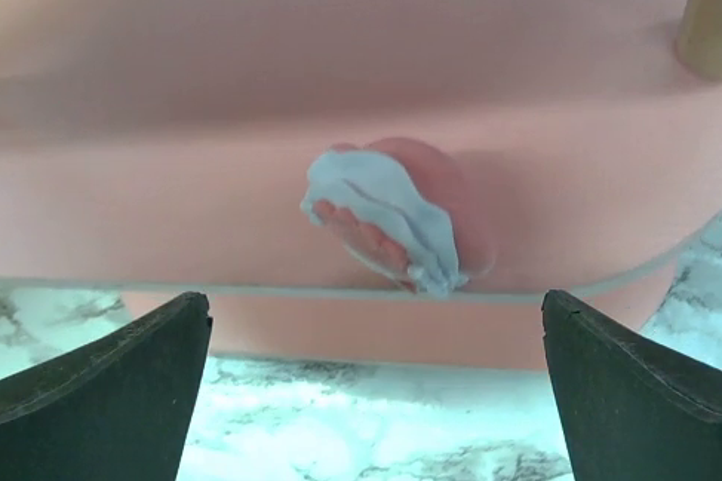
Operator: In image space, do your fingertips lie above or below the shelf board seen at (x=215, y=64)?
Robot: below
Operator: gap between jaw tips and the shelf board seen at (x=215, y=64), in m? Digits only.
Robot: 0.16
